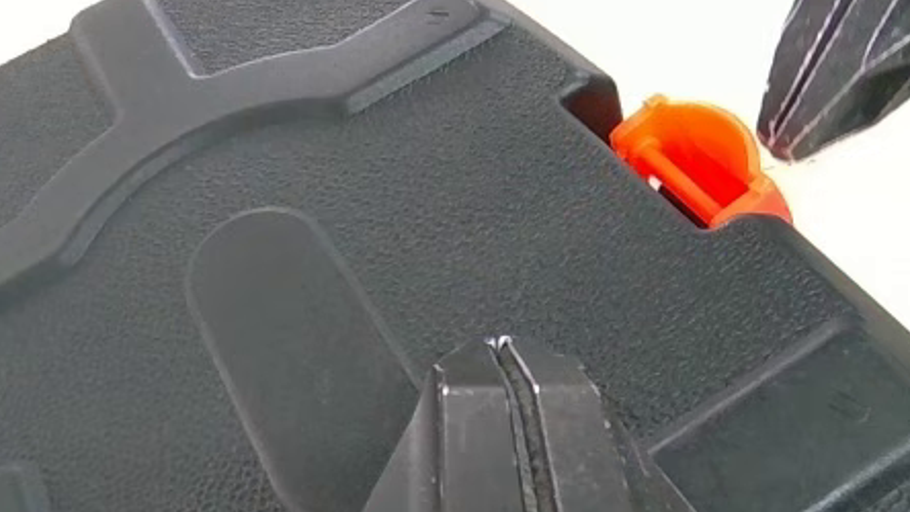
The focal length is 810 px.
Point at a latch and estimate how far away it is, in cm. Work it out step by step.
Position in the image: (693, 156)
Edge pixels: (641, 106), (771, 216)
Span in the image = √((771 − 641)² + (216 − 106)²) = 170 px
True span ≈ 2.8 cm
Distance from the camera = focal length × true span / span in the image = 810 × 2.8 / 170 = 13.3 cm
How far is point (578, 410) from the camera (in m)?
0.072
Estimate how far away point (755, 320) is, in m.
0.111
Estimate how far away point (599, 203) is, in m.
0.128
